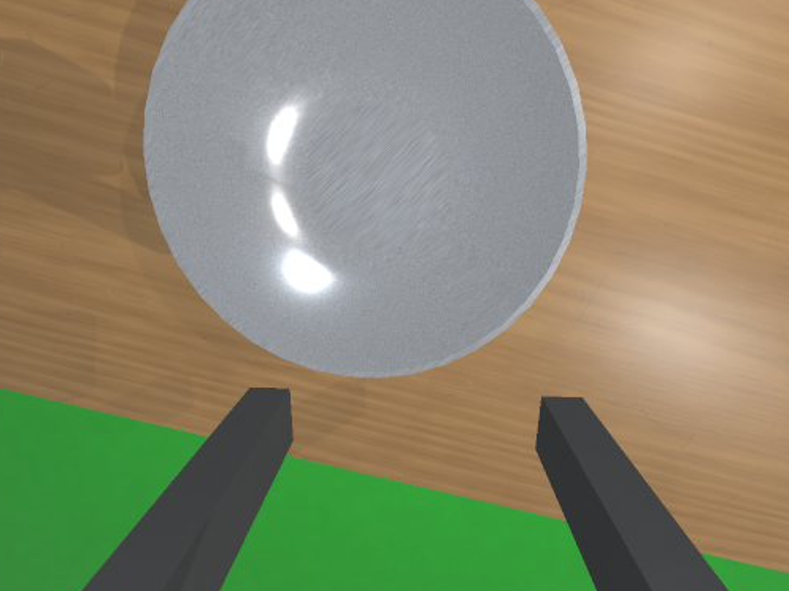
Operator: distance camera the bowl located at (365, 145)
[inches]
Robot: 8
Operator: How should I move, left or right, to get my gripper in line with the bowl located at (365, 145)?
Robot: left
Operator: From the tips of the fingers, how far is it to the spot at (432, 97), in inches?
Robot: 6
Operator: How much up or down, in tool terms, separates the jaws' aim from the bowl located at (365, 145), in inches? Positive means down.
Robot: -4
